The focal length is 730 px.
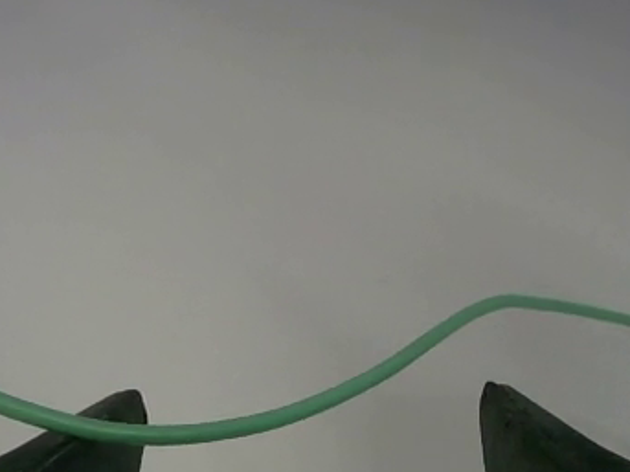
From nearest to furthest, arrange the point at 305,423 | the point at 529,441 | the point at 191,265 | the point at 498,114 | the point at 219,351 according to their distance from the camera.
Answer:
1. the point at 529,441
2. the point at 305,423
3. the point at 219,351
4. the point at 191,265
5. the point at 498,114

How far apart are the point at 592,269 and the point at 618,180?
0.180 ft

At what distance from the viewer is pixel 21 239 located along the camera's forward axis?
1.263 feet

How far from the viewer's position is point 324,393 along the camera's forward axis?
29.5cm

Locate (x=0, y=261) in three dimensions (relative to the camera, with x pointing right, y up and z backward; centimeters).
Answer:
(-16.1, -1.4, -37.7)

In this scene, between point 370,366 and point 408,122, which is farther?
point 408,122

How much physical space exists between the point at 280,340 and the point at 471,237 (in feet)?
0.332

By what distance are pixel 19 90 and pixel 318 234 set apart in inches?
9.19

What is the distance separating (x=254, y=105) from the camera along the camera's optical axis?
1.385 feet

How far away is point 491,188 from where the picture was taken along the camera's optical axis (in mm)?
356

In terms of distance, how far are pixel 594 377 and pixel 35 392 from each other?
241mm

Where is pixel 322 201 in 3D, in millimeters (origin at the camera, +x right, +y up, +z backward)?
(4, 17, -368)

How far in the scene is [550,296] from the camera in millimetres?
313

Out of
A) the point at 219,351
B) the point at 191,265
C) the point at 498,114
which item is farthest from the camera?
the point at 498,114

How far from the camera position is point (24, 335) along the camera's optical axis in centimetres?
34.5

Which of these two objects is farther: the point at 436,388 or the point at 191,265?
the point at 191,265

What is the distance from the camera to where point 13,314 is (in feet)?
1.158

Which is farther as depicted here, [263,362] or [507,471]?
[263,362]

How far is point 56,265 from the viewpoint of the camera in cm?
36.9

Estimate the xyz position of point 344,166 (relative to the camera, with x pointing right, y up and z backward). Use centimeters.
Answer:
(1.5, 3.5, -38.2)

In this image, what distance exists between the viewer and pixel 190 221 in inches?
14.73

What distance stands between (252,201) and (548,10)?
21.3 cm

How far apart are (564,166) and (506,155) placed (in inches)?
1.15
